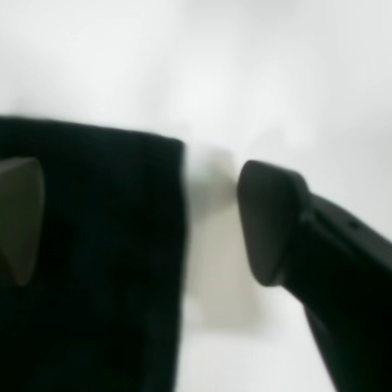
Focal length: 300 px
Q: Give me the depth of the spot at pixel (241, 145). (Unit: mm)
A: 146
Q: How far is the spot at pixel (214, 113) from me, looking through this camera? (Unit: mm)
A: 144
Q: What's the distance to the spot at pixel (241, 145) from the camera position? (Unit: mm)
A: 146
Q: I want to know how far the spot at pixel (343, 115) is from the camera. (Unit: mm)
A: 154
Q: distance from camera to the spot at pixel (351, 159)? (Unit: mm)
A: 154
Q: Now find how far the spot at pixel (351, 159) is from the spot at pixel (378, 182). (Unit: mm)
A: 17
Q: How far does the spot at pixel (378, 182) lie from the point of view of this shot? (Unit: mm)
A: 156
Q: More than 340 millimetres between the camera and the spot at pixel (264, 122)? Answer yes or no.
A: no
